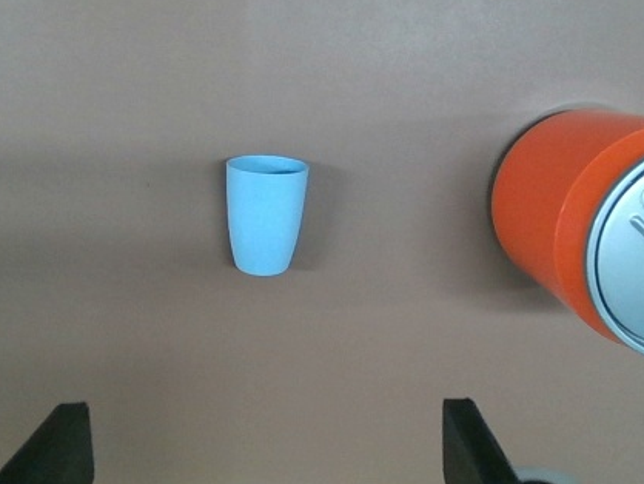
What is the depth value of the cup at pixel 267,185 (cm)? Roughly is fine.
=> 55 cm
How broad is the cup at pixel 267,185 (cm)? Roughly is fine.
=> 7 cm
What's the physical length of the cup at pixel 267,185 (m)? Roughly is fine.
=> 0.12 m
